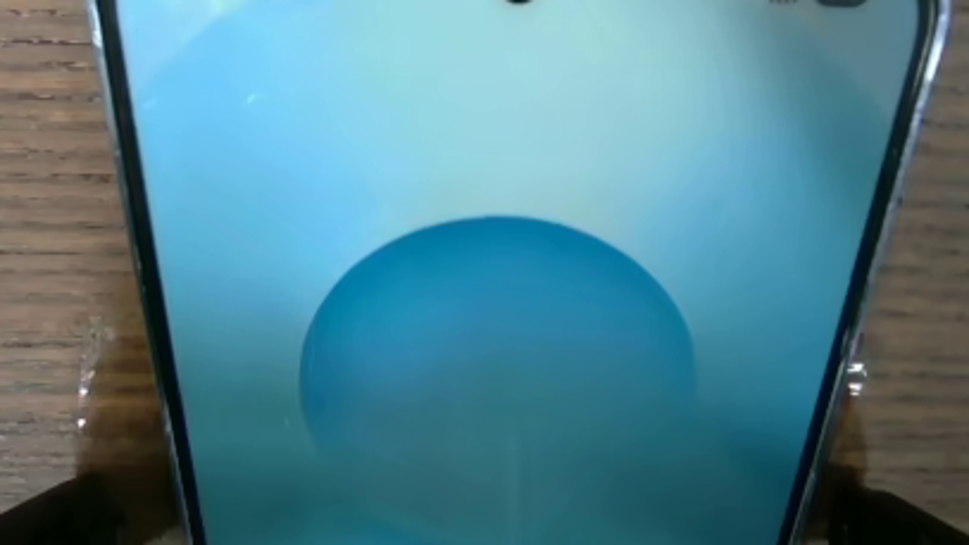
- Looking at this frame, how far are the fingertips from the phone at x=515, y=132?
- 52mm
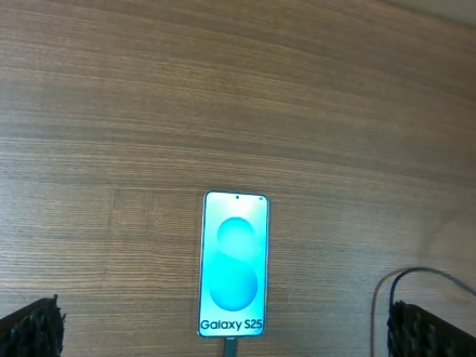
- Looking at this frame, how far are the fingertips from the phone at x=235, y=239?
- 269mm
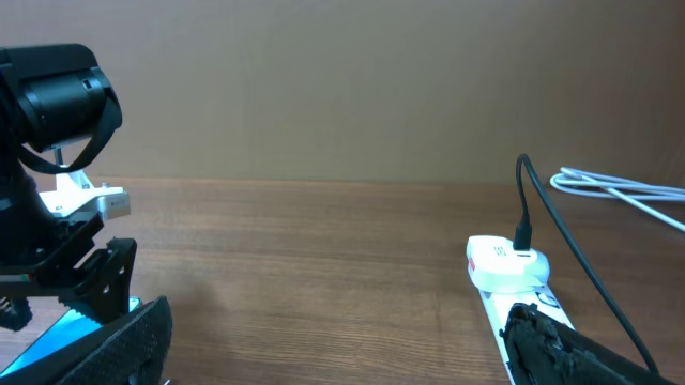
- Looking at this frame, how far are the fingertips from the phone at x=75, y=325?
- 354mm
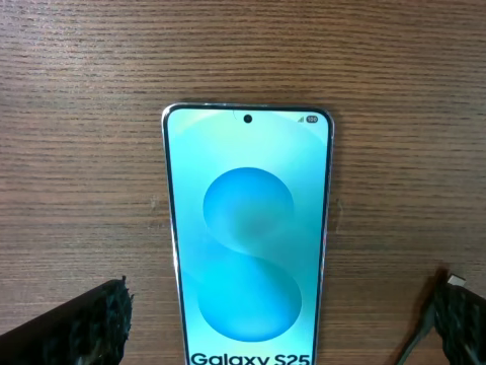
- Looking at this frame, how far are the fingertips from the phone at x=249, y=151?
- 66mm
